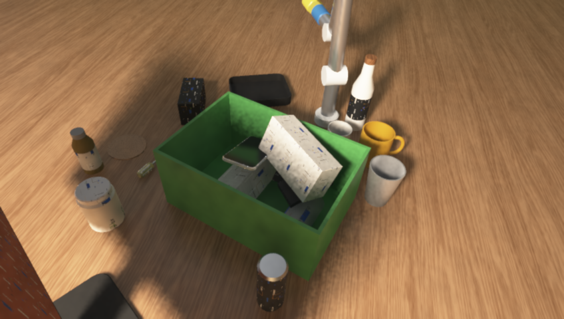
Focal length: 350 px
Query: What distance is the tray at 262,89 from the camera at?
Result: Roughly 118.7 cm
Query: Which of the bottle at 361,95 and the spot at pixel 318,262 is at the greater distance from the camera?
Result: The bottle at 361,95
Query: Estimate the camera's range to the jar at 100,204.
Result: Roughly 70.3 cm
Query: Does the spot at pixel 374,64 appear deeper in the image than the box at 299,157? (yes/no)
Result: Yes
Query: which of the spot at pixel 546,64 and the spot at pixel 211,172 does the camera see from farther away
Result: The spot at pixel 546,64
